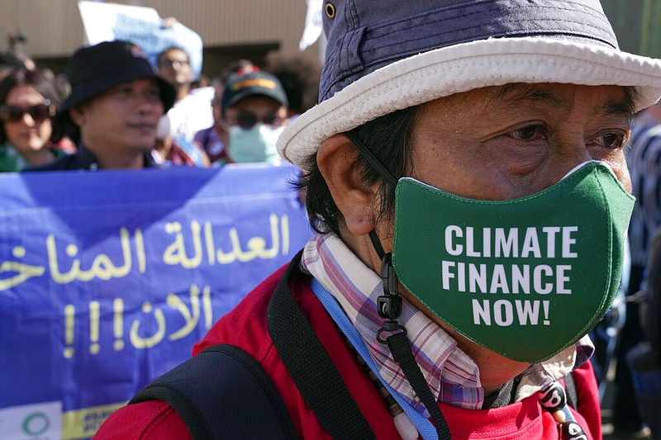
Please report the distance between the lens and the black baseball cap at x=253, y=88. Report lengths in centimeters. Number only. 364
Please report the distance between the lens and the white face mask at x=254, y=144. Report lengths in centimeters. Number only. 355
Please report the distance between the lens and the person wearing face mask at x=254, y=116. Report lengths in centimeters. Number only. 362
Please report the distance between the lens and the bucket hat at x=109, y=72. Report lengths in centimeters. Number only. 302
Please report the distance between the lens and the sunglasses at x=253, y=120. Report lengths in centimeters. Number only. 362
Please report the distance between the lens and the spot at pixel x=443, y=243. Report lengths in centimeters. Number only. 182
